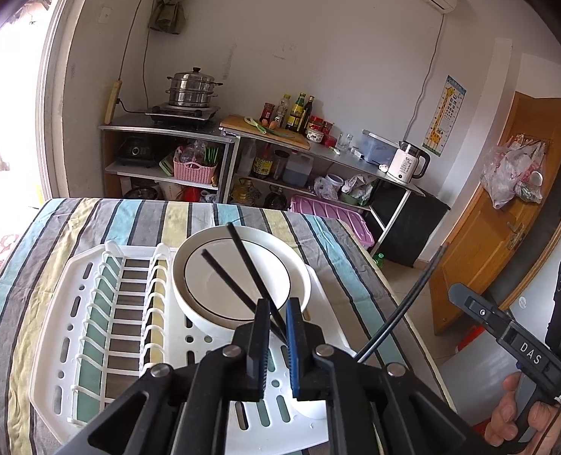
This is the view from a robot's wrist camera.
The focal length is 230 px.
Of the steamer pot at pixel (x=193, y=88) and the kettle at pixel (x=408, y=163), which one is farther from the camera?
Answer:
For the kettle at pixel (x=408, y=163) versus the steamer pot at pixel (x=193, y=88), the deeper object is the kettle.
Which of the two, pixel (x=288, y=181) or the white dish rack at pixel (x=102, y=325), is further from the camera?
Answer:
Seen from the camera, of pixel (x=288, y=181) and the white dish rack at pixel (x=102, y=325) the further one is pixel (x=288, y=181).
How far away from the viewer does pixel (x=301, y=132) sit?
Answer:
Pixel (x=301, y=132) lies at roughly 138.2 centimeters from the camera.
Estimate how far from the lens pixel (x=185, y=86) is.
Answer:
Pixel (x=185, y=86) has a depth from the camera of 93.9 centimeters.
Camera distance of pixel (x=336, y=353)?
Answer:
The z-distance from the camera to pixel (x=336, y=353) is 7.3 centimeters.
